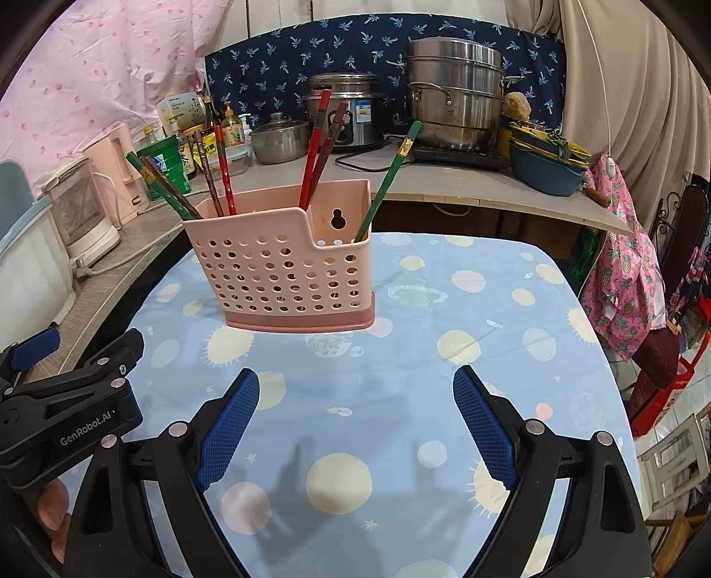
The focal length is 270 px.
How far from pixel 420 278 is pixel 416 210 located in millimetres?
279

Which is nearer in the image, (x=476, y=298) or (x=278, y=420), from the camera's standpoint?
(x=278, y=420)

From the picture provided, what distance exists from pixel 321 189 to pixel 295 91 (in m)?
0.956

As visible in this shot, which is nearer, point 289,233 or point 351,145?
point 289,233

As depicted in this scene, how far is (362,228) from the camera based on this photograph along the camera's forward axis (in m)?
0.261

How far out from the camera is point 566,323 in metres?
0.282

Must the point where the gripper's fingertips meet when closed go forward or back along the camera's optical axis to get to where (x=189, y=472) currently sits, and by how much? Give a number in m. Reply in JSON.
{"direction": "back", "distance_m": 0.076}

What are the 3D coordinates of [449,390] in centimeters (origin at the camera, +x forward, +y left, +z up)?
(24.0, -8.7, -8.6)

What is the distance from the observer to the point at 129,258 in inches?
13.72

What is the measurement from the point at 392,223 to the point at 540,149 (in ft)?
1.386

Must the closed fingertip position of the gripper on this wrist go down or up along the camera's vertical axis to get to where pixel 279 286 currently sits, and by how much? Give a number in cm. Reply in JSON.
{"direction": "up", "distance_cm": 4.9}

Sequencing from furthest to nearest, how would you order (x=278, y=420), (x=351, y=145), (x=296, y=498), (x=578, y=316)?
(x=351, y=145) → (x=578, y=316) → (x=278, y=420) → (x=296, y=498)

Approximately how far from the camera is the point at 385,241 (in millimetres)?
437

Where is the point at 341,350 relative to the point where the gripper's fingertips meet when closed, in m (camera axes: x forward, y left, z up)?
(0.157, 0.017, -0.017)

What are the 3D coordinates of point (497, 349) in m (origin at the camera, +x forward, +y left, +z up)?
(0.268, -0.151, -0.054)

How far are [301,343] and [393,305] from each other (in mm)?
118

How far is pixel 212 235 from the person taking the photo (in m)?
0.232

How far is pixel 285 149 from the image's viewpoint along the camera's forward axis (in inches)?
28.14

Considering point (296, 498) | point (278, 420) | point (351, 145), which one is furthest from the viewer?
point (351, 145)

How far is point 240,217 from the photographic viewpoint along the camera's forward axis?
0.214 metres

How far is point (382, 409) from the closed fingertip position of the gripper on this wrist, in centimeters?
12.3

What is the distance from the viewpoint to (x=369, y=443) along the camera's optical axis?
210mm

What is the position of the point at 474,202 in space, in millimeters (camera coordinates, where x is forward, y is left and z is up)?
(499, -236, 195)

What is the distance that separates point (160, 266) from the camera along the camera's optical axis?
43.7 cm

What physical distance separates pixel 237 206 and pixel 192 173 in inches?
29.23

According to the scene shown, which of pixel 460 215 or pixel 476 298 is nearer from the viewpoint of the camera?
pixel 476 298

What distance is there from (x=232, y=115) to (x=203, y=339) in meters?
0.914
